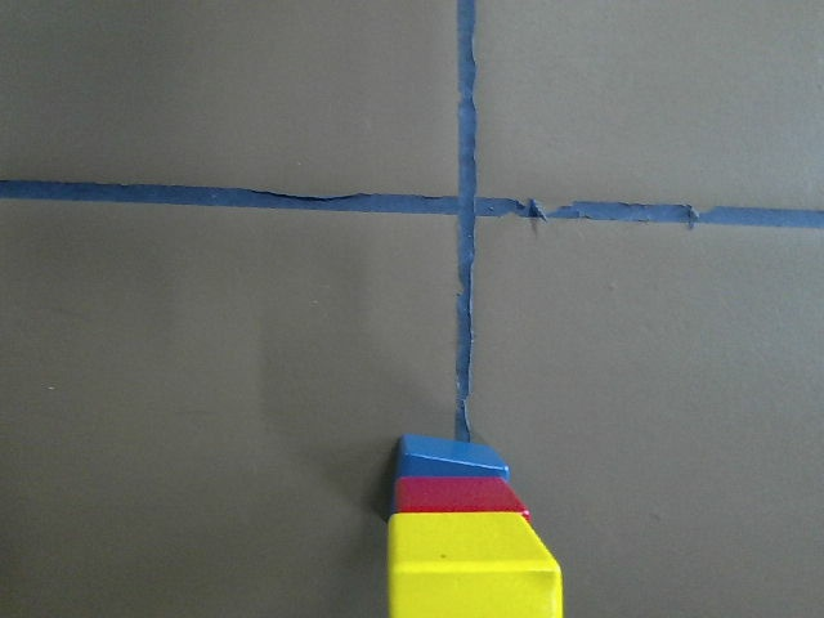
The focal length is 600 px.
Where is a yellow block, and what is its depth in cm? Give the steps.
Pixel: (458, 565)
Edge pixels: (389, 565), (558, 565)
Size in pixels = 558 − 389 = 169 px
True size ≈ 5.3 cm
Depth = focal length × true size ÷ size in pixels = 600 × 5.3 ÷ 169 = 18.8 cm
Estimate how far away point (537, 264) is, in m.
0.33
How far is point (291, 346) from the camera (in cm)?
31.9
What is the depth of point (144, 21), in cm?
31.8
